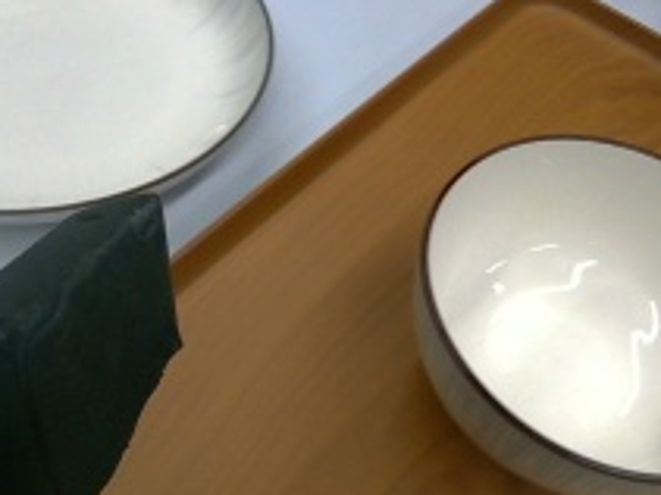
Q: I'm wondering how far the spot at pixel <502, 477> is from the spot at pixel <189, 136>. Use mm. Tell me briefly.
A: roughly 181 millimetres
Q: Judging from the image, how far is the spot at pixel <283, 211> from the spot at pixel <618, 364>? Use mm. Tell me briefly.
A: 140 millimetres or so.
Q: Please report the distance between the lens and the spot at pixel <477, 7>. Use mm. Tell me briefly.
A: Approximately 370 millimetres.
Q: How far does the camera sit from the spot at pixel <449, 189>? Use mm. Tell me briefly.
A: 207 millimetres, roughly.
Q: Looking at this photo, is the spot at pixel <136, 148> farther from the camera than the spot at pixel <502, 477>?
A: yes
Q: So how far away from us is the spot at pixel <189, 136> in this picture? Use mm. Tell me briefly.
A: The depth is 288 millimetres.
Q: Ranking the spot at pixel <618, 364> and the spot at pixel <283, 211> by distance from the camera, which comes out farther? Tell me briefly.
A: My answer is the spot at pixel <283, 211>.
